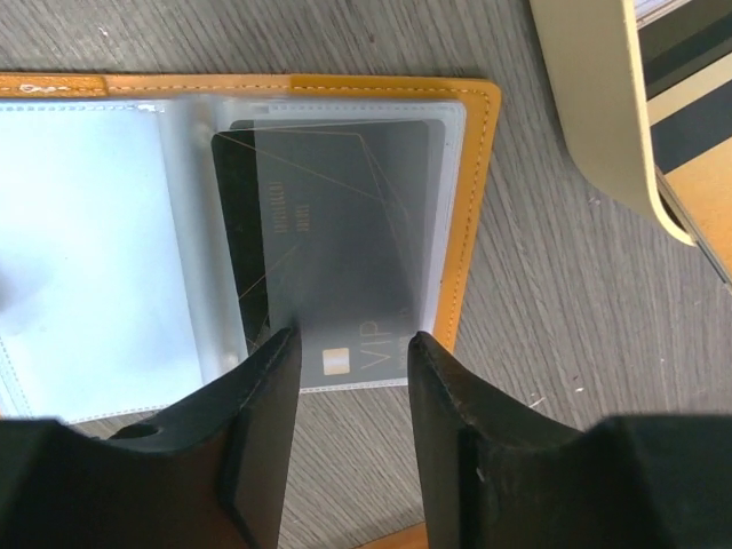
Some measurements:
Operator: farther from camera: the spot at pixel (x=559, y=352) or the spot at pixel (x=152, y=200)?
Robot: The spot at pixel (x=559, y=352).
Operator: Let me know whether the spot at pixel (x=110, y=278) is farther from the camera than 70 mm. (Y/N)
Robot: Y.
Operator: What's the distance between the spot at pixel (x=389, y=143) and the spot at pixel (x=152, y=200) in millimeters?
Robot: Around 63 mm.
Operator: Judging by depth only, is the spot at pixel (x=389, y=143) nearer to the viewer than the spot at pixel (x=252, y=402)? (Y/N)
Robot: N.
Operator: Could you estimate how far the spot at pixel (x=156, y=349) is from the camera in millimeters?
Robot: Around 148 mm.
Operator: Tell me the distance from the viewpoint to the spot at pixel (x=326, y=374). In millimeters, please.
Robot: Around 166 mm.
